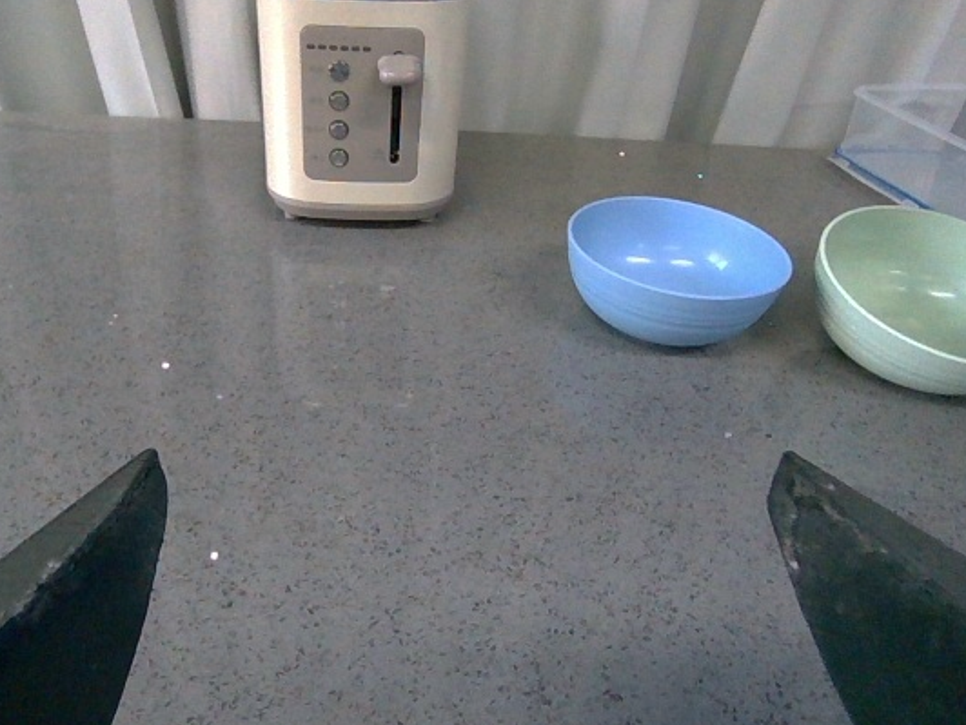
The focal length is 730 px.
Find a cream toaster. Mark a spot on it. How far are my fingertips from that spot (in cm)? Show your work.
Where the fingertips would meet: at (457, 477), depth ≈ 10.2 cm
Cream toaster: at (358, 79), depth ≈ 50.4 cm
Forward = object depth - fingertip depth = 50.4 - 10.2 = 40.2 cm
Right of the fingertips ≈ -3.3 cm
Down from the fingertips ≈ -19.3 cm
Straight-line distance = √(forward² + right² + down²) = √(40.2² + (-3.3)² + (-19.3)²) = 44.7 cm
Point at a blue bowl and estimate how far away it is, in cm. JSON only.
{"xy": [678, 269], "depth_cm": 50.4}
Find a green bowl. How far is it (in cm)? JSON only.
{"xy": [906, 297], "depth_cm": 48.6}
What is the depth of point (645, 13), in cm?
71.4
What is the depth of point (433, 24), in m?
0.486
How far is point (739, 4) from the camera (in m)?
0.732
